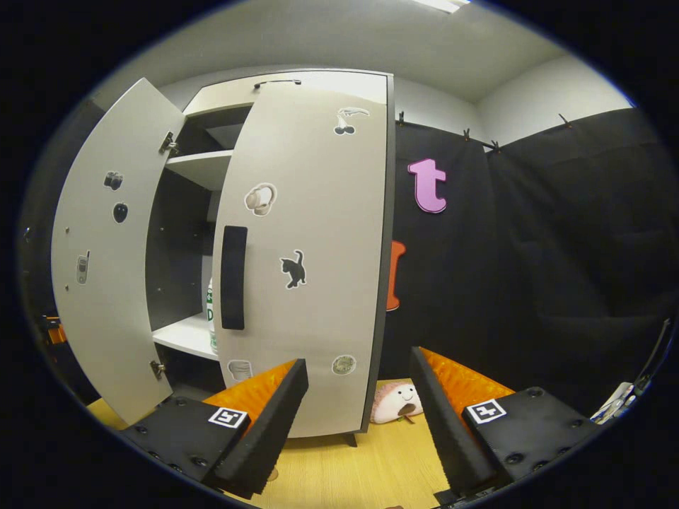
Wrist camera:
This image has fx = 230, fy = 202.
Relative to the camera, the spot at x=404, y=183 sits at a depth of 0.974 meters.
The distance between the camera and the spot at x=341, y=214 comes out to 0.363 meters.
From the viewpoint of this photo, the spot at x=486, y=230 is 0.966 meters away.
